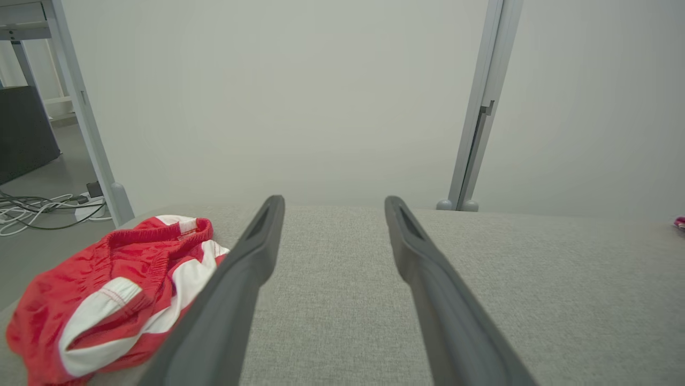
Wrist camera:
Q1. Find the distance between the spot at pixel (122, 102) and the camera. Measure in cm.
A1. approximately 65.8cm

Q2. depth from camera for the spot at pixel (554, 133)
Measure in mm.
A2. approximately 618mm

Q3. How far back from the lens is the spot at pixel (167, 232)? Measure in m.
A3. approximately 0.303m

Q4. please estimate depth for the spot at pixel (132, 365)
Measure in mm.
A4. approximately 185mm

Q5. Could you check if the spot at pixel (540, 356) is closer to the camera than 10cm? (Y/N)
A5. N

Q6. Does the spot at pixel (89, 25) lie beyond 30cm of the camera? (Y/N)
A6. Y

